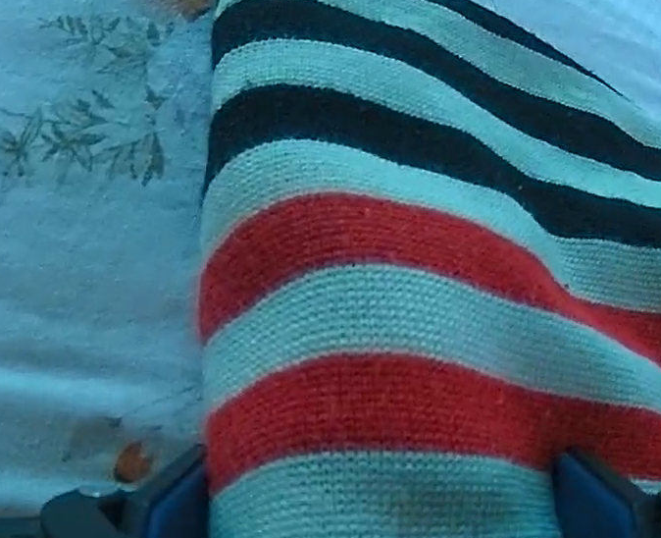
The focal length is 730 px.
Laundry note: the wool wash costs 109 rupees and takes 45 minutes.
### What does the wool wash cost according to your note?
109 rupees.

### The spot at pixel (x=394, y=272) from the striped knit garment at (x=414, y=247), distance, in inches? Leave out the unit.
0.3

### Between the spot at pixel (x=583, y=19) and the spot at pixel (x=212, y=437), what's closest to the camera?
spot at pixel (x=212, y=437)

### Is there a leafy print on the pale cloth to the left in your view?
Yes, the pale cloth has a leafy print on it.

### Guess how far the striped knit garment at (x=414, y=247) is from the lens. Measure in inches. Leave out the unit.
5.2

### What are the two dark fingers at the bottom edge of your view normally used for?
Gripping and holding objects.

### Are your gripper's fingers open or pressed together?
They are open, spread apart from each other.

